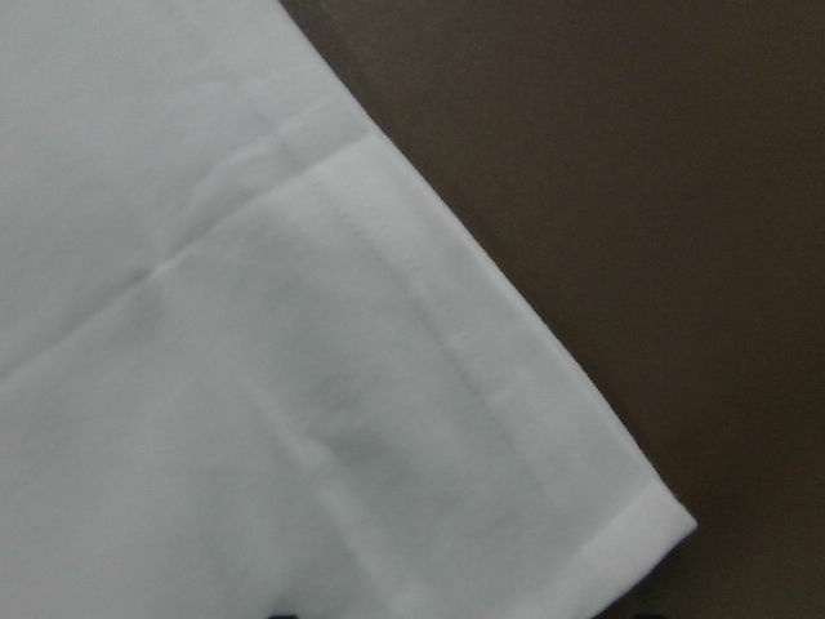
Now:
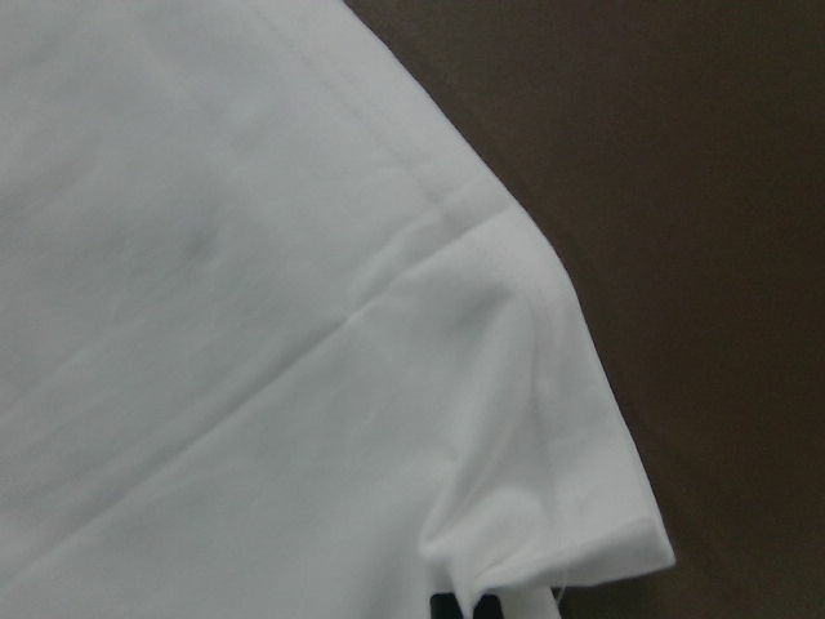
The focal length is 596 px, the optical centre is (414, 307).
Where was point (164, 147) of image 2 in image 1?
out of view
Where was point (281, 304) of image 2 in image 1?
[71, 250]
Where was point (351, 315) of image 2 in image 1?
[159, 264]
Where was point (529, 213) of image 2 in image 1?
[389, 146]
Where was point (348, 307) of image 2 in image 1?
[156, 255]
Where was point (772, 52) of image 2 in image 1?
out of view
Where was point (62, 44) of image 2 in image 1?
out of view
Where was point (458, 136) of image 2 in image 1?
[303, 47]
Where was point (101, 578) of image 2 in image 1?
out of view
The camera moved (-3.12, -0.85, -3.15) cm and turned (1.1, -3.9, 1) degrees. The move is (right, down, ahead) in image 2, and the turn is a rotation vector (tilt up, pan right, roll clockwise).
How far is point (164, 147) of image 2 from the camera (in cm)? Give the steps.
Same point in image 1: out of view, so can't triangulate
Depth by eye ≈ 18.1 cm
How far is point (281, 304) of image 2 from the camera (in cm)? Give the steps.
Same point in image 1: (71, 250)
Lens distortion: small
Corrected for the turn = (71, 250) rotated by (-1.1, 3.9, -1) degrees = (123, 269)
Disparity in x = 123 − 281 = -158 px
Pixels from centre = 123 − 414 = -291 px
Depth = (focal length × move right − pixels from centre × move ahead) / disparity = (596 × (-3.12) − (-291) × (-3.15)) / (-158) = (-1859.52 − 916.65) / (-158) = -2776.17 / (-158) = 17.6 cm
